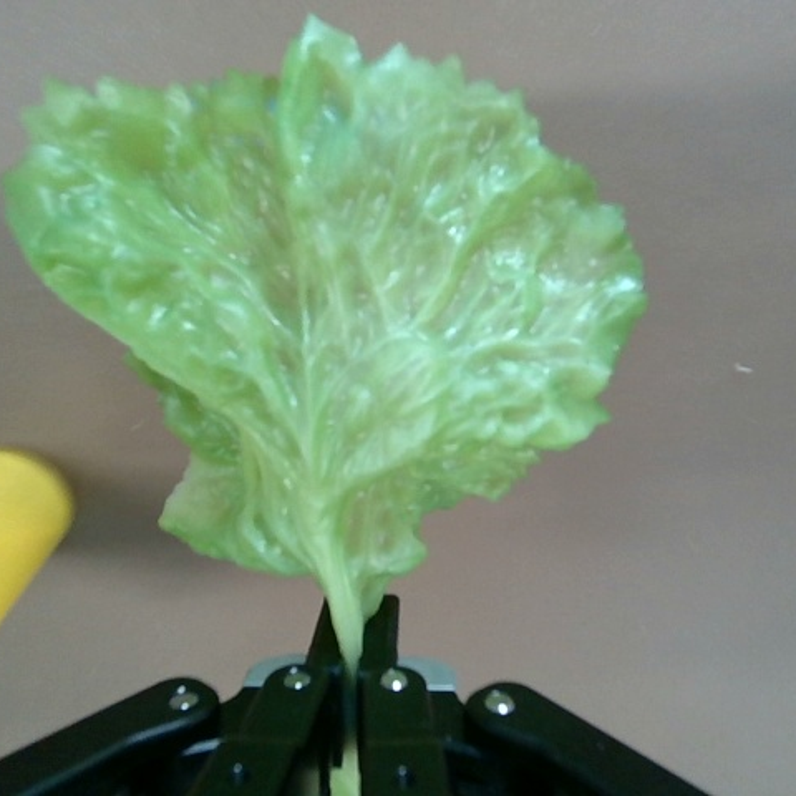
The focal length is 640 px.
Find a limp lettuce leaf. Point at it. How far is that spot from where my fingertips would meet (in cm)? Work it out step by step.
Where the fingertips would meet: pixel (364, 634), depth ≈ 16.4 cm
Limp lettuce leaf: pixel (375, 299), depth ≈ 12.7 cm
Ahead = object depth - fingertip depth = 12.7 - 16.4 = -3.7 cm
Right of the fingertips ≈ 0.5 cm
Down from the fingertips ≈ -8.0 cm
Total distance = √(ahead² + right² + down²) = √((-3.7)² + 0.5² + (-8.0)²) = 8.8 cm
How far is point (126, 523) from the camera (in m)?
0.249
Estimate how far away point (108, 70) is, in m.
0.177
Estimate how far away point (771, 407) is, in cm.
22.8
